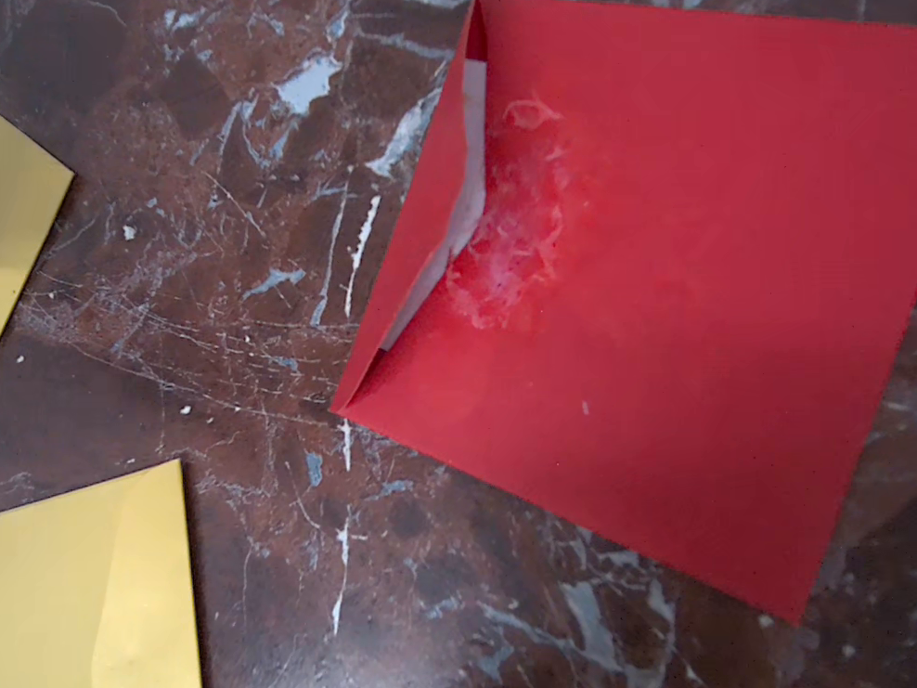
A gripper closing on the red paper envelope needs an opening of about 0.11 meters.
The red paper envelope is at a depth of 0.14 meters.
